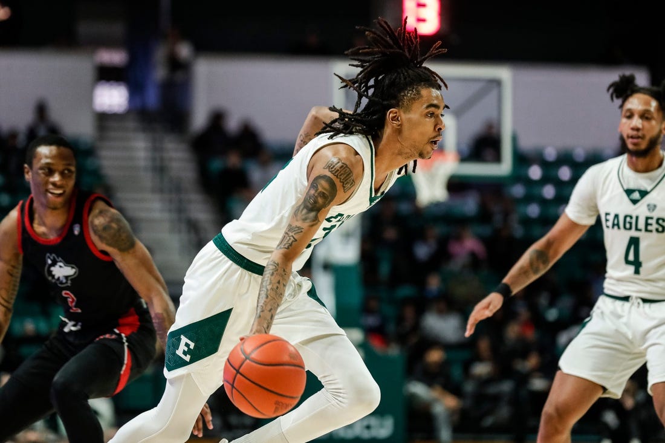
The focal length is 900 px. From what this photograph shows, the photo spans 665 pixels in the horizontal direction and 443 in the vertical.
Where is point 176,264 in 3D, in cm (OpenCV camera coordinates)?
(-245, 68, 1415)

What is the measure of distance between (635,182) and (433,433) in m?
5.74

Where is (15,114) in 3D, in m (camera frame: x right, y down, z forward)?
(-5.60, -1.89, 15.84)

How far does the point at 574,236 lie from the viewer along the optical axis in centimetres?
581

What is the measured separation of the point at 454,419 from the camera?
10.7 metres

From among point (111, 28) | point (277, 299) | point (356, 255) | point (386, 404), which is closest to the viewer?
point (277, 299)

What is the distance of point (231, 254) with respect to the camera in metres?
4.55

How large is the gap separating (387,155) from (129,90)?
1669cm

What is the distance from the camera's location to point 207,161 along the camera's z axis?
50.5 feet

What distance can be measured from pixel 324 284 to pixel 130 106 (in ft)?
31.0

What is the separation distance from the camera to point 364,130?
455 centimetres

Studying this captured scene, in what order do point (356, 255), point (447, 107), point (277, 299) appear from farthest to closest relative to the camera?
point (356, 255)
point (447, 107)
point (277, 299)

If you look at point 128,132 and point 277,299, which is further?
point 128,132

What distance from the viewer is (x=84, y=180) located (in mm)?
14797

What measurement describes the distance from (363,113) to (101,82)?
16844mm

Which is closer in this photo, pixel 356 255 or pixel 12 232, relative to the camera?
pixel 12 232

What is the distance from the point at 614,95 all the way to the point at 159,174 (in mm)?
10997

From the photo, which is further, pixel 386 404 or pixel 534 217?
pixel 534 217

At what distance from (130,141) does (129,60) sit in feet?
14.3

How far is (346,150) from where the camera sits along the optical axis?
429cm

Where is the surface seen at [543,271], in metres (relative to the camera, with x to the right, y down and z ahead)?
(1.34, 0.32, 5.72)

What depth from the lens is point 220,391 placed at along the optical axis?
9688 mm

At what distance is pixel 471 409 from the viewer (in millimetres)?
10867
